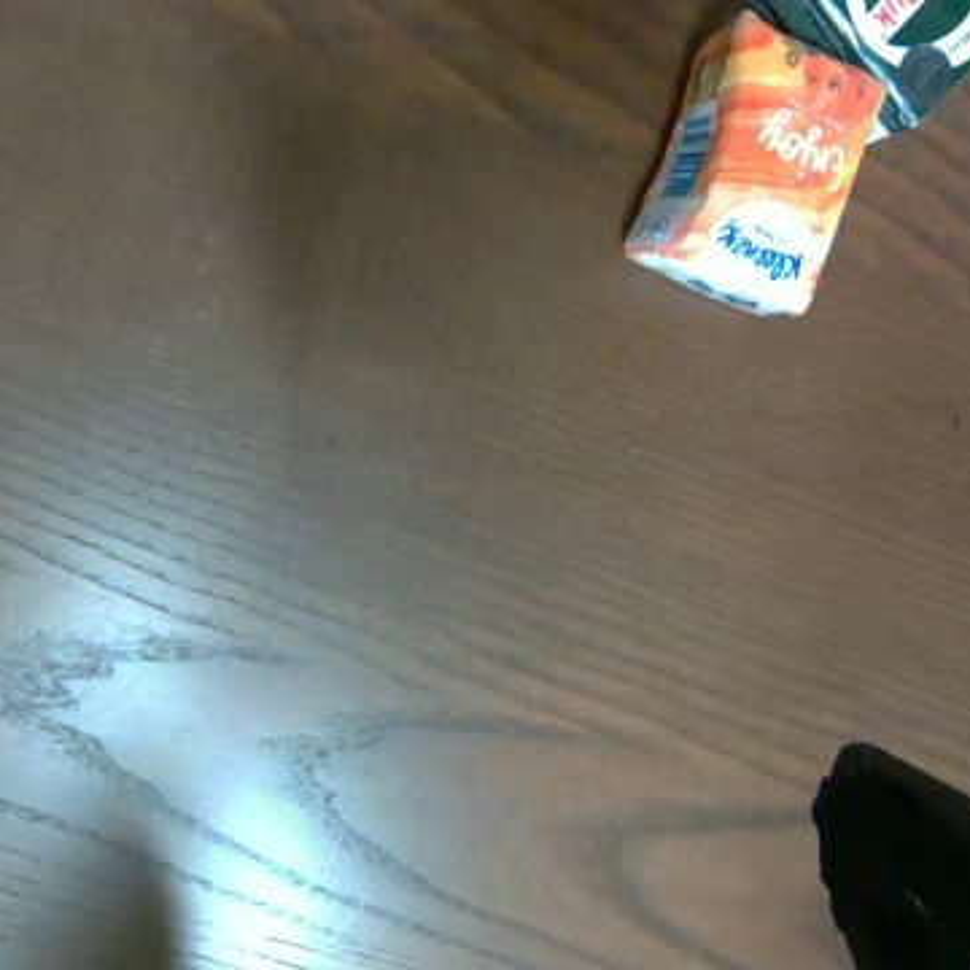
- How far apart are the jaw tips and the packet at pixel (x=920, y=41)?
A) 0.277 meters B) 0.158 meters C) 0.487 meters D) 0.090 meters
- A
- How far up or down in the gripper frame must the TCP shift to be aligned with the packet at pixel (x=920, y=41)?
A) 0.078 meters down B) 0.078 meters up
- B
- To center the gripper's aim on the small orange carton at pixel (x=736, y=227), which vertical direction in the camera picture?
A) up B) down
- A
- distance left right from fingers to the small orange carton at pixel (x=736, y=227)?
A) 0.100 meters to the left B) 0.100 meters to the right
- B
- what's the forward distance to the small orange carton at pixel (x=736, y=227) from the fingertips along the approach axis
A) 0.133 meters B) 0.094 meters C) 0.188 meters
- C
